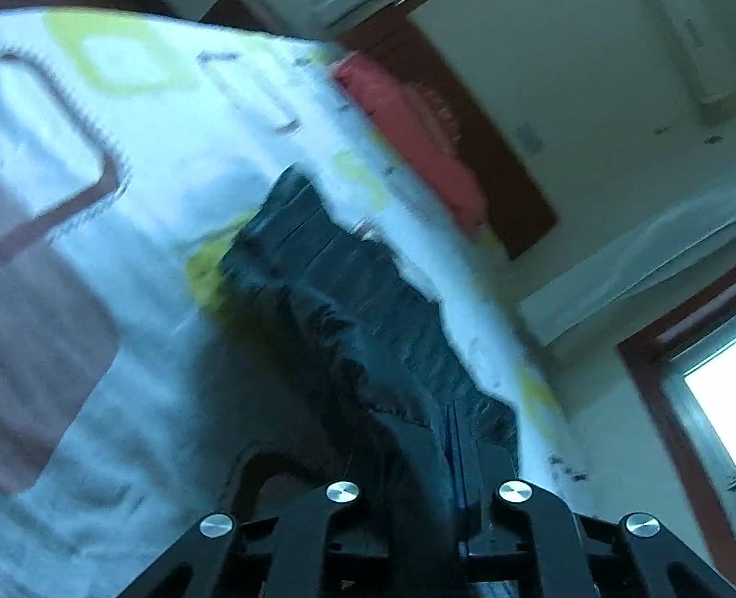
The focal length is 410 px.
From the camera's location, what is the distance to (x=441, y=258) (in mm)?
1124

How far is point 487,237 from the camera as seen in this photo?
187.9 centimetres

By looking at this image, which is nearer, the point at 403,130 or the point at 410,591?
the point at 410,591

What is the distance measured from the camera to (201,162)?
1.543 ft

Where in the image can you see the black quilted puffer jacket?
[353, 309]

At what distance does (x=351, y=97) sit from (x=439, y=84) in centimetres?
60.4

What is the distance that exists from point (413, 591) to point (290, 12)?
2.233 meters

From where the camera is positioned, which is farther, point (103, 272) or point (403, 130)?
point (403, 130)

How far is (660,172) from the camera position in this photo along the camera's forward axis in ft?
5.518

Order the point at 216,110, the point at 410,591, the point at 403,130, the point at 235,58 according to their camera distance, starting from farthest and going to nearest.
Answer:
the point at 403,130
the point at 235,58
the point at 216,110
the point at 410,591

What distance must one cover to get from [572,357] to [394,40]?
63.33 inches

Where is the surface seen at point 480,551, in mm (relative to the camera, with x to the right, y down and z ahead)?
(19, 46, 62)

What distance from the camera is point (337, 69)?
1.364 meters

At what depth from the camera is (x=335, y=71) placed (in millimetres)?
1361

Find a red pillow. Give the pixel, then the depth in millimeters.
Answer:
(412, 136), 1475 millimeters

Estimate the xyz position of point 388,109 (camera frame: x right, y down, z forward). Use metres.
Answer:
(0.059, -0.715, 1.424)

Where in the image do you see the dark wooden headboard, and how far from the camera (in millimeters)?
[498,170], 1913 millimeters

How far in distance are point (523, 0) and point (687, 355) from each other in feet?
5.809

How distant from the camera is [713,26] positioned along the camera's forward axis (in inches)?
47.04

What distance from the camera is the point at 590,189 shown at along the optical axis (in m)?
1.946
